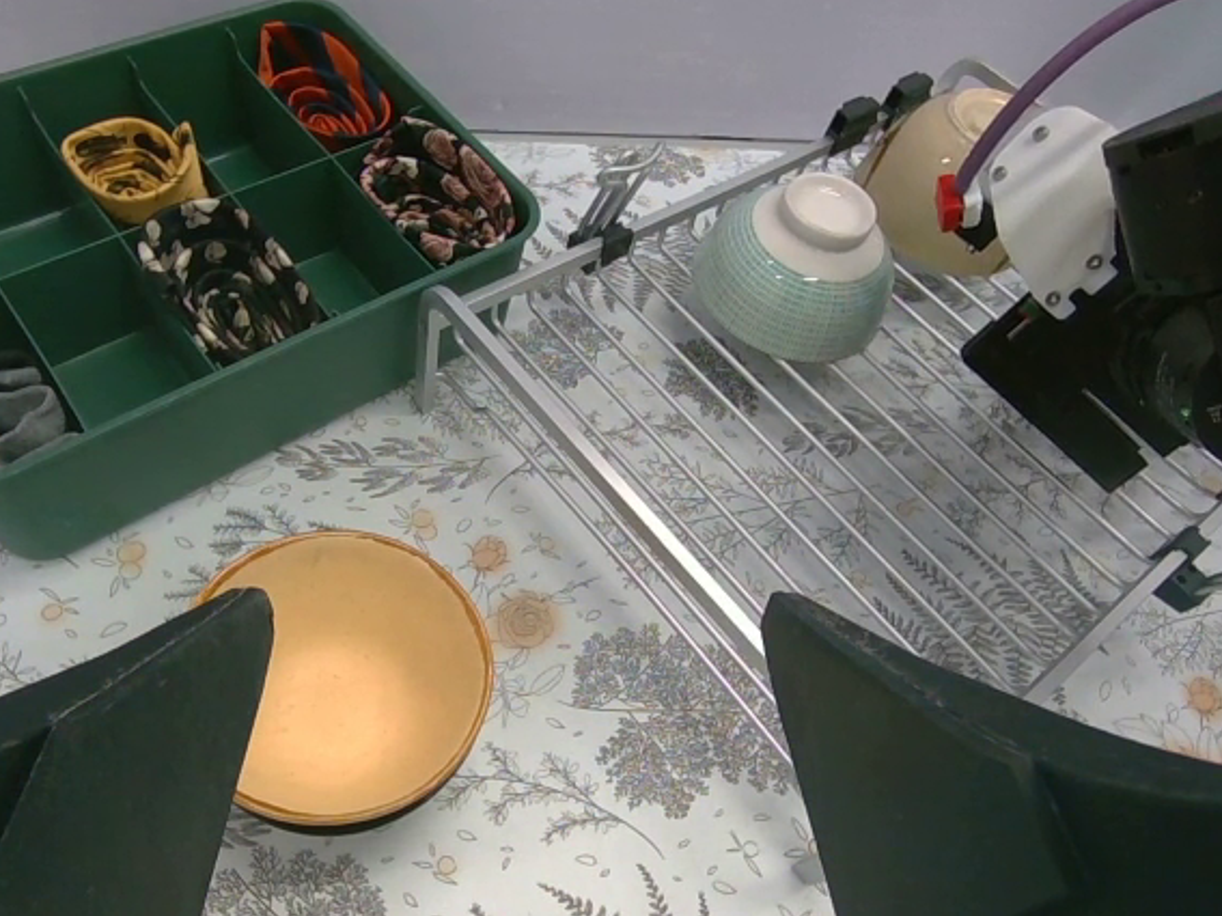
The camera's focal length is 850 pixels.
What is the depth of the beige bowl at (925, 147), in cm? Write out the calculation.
Actual size ≈ 10.0 cm
Opposite edges: (932, 100), (932, 270)
Apparent size = 270 - 100 = 170 px
Distance from the camera = focal length × actual size / apparent size = 850 × 10.0 / 170 = 50.0 cm
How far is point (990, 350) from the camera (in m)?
0.391
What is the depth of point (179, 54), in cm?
46.9
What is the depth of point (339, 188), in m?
0.456
